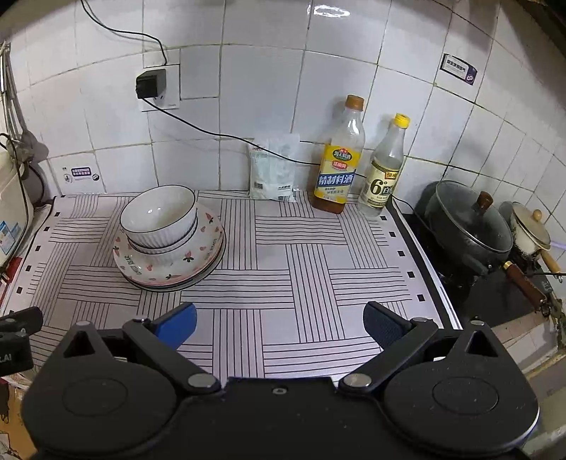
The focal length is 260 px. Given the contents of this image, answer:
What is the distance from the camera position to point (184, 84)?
409 millimetres

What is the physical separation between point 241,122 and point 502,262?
64.6 centimetres

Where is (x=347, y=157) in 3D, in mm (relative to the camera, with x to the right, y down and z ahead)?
(134, -171, 482)

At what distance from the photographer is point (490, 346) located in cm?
6.2

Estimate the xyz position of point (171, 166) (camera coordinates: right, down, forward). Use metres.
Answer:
(-0.240, -0.176, 0.540)

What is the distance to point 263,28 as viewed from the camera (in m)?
0.347

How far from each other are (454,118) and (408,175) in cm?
20.8

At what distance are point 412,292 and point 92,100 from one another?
755 millimetres

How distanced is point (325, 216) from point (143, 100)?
461mm

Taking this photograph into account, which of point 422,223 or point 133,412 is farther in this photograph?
point 422,223

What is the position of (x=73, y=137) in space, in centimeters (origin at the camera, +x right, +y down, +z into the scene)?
(-46.7, -24.5, 42.7)

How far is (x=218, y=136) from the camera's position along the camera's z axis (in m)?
0.505

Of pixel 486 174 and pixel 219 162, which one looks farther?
pixel 486 174

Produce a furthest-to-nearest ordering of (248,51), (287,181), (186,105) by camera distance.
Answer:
(287,181) → (186,105) → (248,51)

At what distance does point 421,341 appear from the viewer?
0.072 meters

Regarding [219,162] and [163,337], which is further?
[219,162]

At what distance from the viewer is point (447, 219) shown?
1.629 ft

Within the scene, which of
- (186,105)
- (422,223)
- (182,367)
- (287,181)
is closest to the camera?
(182,367)

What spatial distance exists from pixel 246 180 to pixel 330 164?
0.202 meters

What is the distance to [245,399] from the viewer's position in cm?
5.2

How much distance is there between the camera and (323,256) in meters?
0.495

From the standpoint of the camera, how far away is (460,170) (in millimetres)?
616

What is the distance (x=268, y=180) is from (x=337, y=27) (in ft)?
1.138
